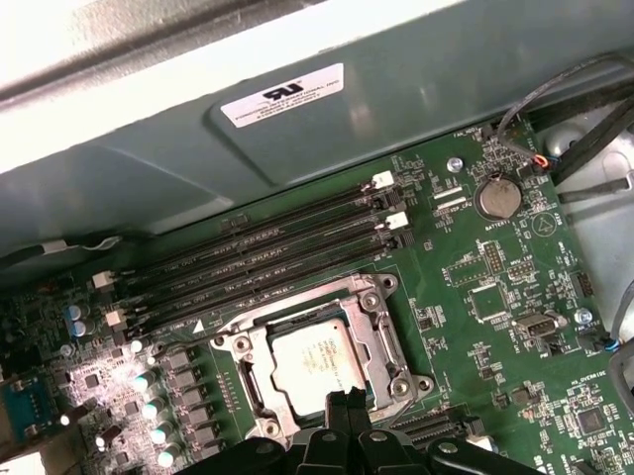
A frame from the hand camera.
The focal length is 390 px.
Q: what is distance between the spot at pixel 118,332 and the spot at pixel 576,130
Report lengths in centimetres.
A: 26.3 centimetres
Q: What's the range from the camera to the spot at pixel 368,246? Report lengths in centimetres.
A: 20.2 centimetres
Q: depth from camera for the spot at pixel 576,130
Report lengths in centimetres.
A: 21.2 centimetres
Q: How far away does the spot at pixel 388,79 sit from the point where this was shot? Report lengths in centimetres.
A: 10.8 centimetres
